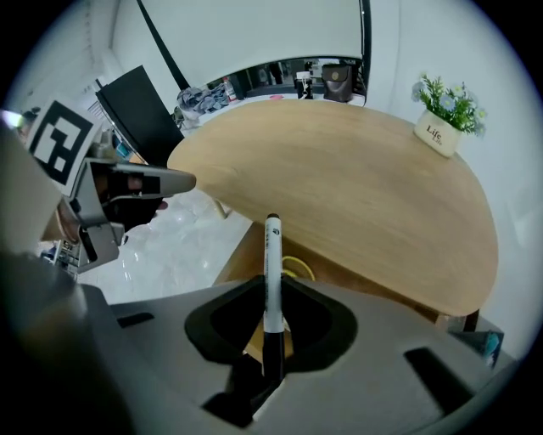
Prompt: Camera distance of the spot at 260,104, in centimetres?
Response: 43.8 cm

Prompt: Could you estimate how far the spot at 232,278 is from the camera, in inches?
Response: 7.4 in

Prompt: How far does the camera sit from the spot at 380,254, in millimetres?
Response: 110 mm

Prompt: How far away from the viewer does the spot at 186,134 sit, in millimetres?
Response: 1255 mm

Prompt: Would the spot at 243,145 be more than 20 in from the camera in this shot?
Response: no

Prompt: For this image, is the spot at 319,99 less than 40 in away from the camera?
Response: yes

